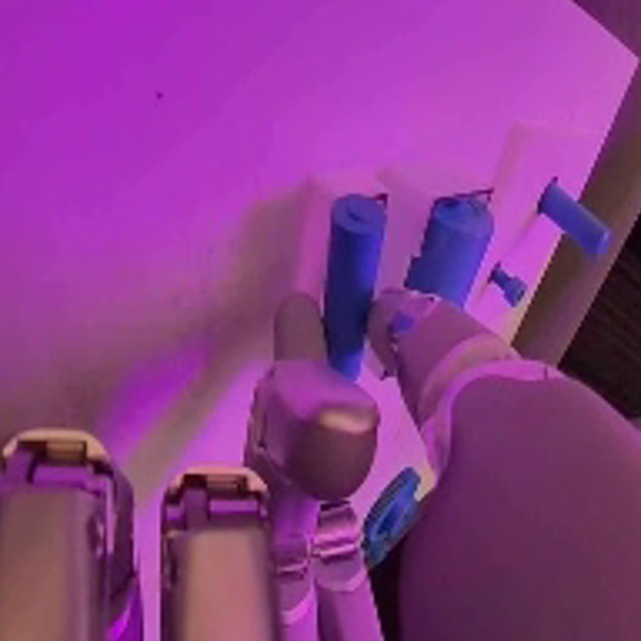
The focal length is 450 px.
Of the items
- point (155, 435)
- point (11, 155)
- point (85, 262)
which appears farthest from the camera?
point (155, 435)

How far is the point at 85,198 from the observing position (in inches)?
3.38

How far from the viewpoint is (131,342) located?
0.110 m

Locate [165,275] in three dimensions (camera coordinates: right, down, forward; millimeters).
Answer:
(-38, -10, 108)

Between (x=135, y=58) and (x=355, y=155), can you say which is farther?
(x=355, y=155)

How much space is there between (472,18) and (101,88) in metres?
0.114

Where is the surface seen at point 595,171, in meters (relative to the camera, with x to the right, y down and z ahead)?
(0.218, -0.107, 0.319)

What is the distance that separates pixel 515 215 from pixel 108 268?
200mm

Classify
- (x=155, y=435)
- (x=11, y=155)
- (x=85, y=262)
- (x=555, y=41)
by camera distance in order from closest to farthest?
1. (x=11, y=155)
2. (x=85, y=262)
3. (x=155, y=435)
4. (x=555, y=41)

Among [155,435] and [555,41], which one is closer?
[155,435]

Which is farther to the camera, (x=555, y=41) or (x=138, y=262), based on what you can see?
(x=555, y=41)

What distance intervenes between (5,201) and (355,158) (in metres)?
0.093

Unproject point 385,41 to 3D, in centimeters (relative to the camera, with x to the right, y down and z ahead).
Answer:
(1.6, -6.3, 11.8)

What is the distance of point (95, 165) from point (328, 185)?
63 mm

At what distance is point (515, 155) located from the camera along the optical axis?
199mm

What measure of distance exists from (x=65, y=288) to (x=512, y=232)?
215 millimetres

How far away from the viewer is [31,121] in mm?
72

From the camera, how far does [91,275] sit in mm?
94

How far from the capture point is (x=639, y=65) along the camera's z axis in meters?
0.267

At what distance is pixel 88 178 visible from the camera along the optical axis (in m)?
0.084

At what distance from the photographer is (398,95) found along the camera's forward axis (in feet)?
0.434

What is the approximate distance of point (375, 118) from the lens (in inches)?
5.14

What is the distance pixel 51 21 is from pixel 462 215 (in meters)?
0.122
